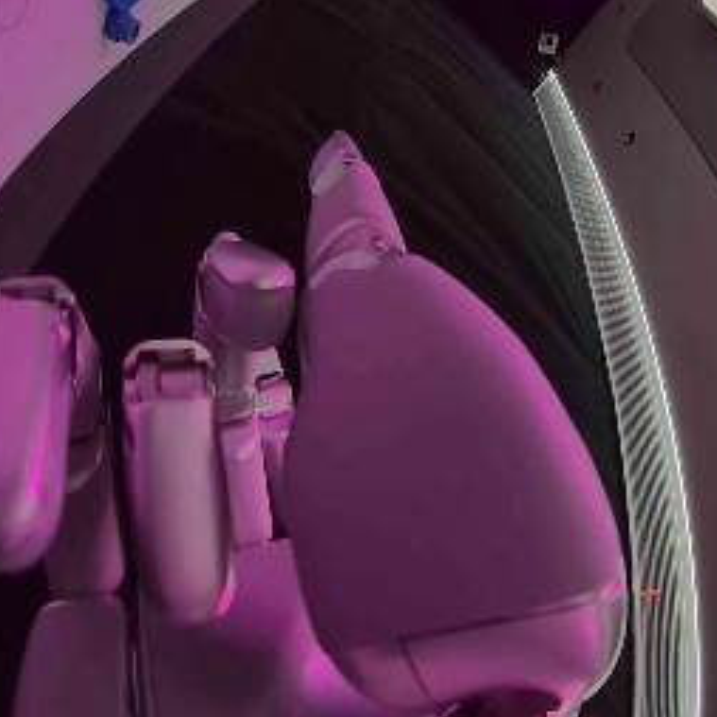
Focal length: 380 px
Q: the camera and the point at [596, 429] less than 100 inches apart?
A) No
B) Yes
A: B)
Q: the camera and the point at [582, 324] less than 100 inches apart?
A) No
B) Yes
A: B)
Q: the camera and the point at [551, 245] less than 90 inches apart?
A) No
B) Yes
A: B)
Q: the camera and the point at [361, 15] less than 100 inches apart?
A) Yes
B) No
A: A)
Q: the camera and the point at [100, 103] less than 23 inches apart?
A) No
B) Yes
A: B)
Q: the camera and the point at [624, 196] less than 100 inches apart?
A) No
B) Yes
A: B)
